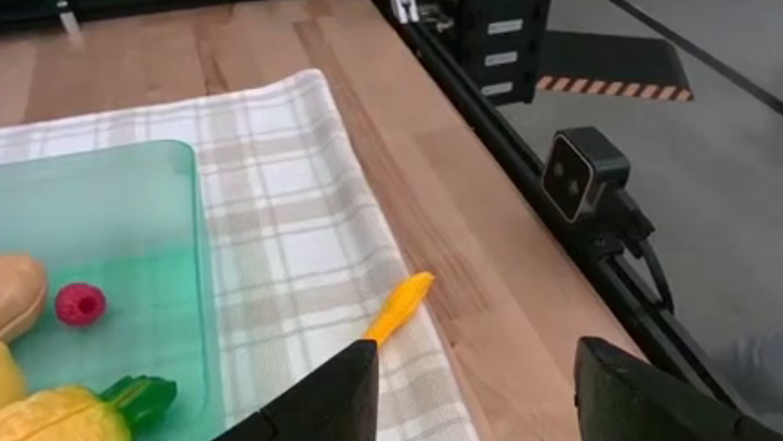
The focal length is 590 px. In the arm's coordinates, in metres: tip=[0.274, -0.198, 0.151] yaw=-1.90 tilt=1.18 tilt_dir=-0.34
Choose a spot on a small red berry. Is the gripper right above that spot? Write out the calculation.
Small red berry: pixel (78, 302)
Where the gripper would land: below the image
Error right in the image ≈ -0.176 m
Error up in the image ≈ 0.140 m
Image right, in the arm's axes = (cos(yaw), sin(yaw)) = (cos(-1.90), sin(-1.90)) = (-0.323, -0.946)
Image up, in the arm's axes = (-sin(yaw), cos(yaw)) = (0.946, -0.323)
Move = error right * image right + error up * image up = -0.176 * (-0.323, -0.946) + 0.140 * (0.946, -0.323) = (0.189, 0.121) m
Target = tip + move = (0.274, -0.198) + (0.189, 0.121) = (0.463, -0.077) m
Distance to move = sqrt(0.189^2 + 0.121^2) = 0.224 m
Lined up (within 0.02 m)? 0.224 >= 0.02, so no
